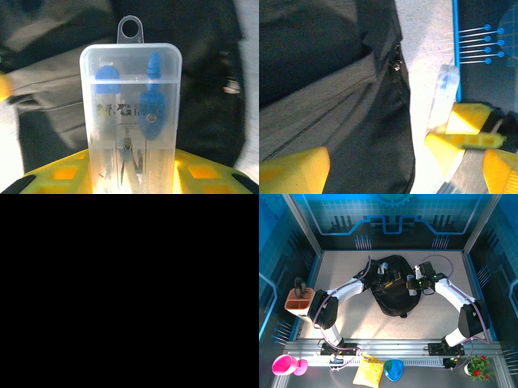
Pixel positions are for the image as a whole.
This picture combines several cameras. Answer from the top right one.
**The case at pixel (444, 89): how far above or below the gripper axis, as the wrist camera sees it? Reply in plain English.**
The case at pixel (444, 89) is 0.7 centimetres up.

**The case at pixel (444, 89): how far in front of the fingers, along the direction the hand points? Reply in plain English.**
It's 6.6 centimetres.

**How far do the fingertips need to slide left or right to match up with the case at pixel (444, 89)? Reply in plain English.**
For the case at pixel (444, 89): 3.1 centimetres to the right.

